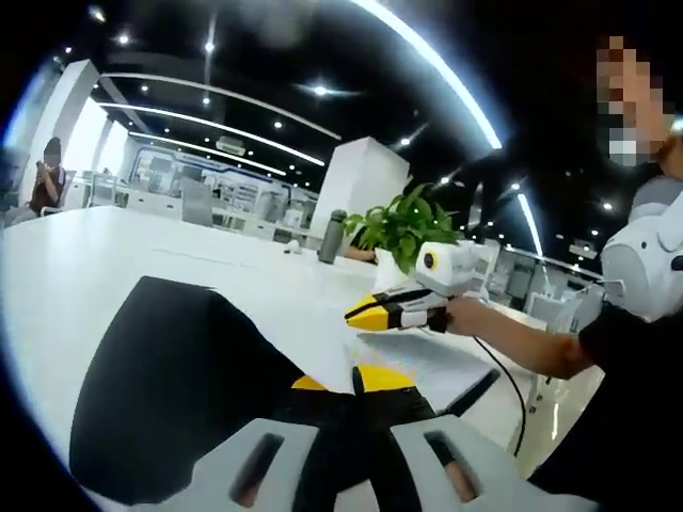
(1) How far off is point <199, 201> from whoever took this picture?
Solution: 144.6 centimeters.
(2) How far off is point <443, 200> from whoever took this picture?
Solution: 462.3 centimeters.
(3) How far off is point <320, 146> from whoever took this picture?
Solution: 463.8 centimeters.
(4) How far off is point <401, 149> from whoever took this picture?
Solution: 368.2 centimeters.
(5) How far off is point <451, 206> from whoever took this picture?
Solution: 469.9 centimeters.
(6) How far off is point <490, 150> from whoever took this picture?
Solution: 264.2 centimeters.
